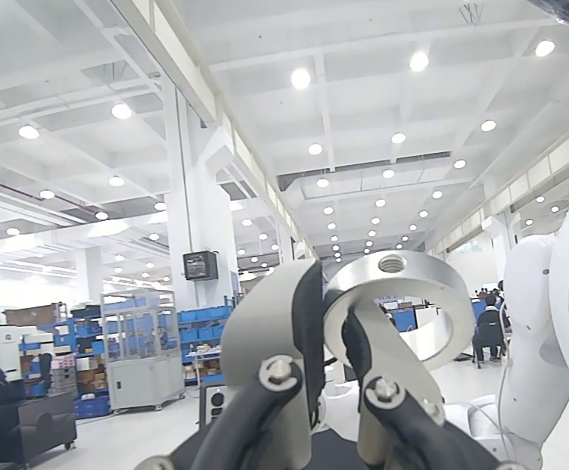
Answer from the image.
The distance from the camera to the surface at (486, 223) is 719cm.
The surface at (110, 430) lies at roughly 480cm from the camera.
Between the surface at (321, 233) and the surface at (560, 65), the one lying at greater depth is the surface at (321, 233).
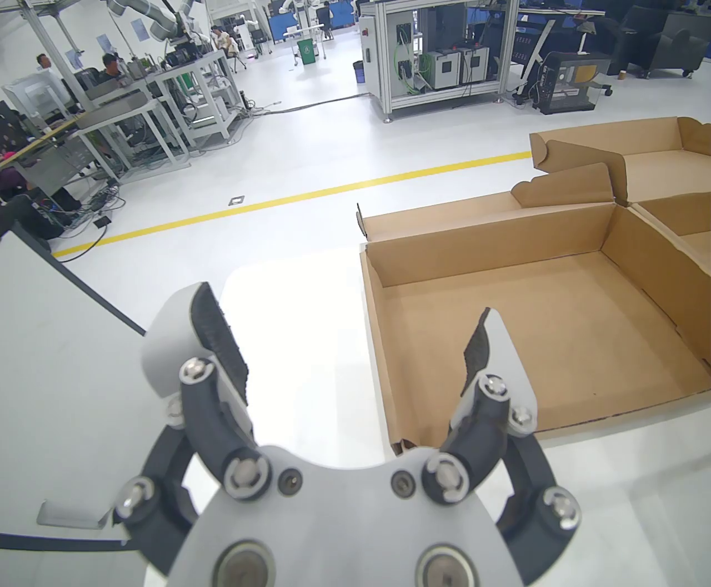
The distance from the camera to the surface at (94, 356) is 44cm.
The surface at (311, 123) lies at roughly 304cm from the camera.
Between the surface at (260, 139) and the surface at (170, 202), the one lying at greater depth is the surface at (260, 139).
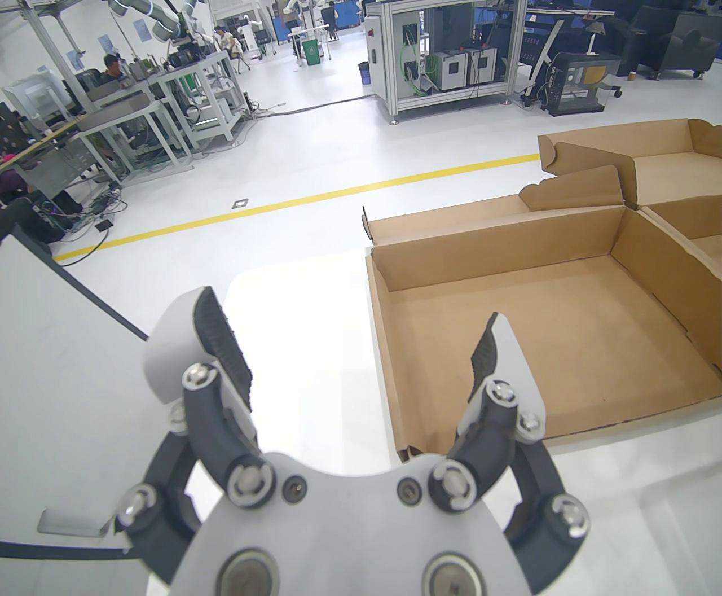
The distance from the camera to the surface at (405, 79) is 243cm.
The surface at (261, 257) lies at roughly 167cm from the camera.
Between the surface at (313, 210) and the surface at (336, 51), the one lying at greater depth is the surface at (336, 51).
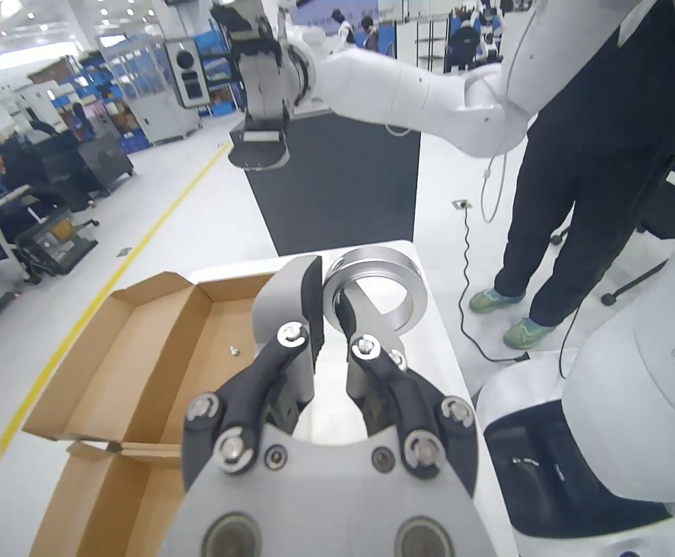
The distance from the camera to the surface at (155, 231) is 246cm.
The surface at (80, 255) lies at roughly 234cm from the camera.
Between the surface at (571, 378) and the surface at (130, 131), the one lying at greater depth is the surface at (130, 131).
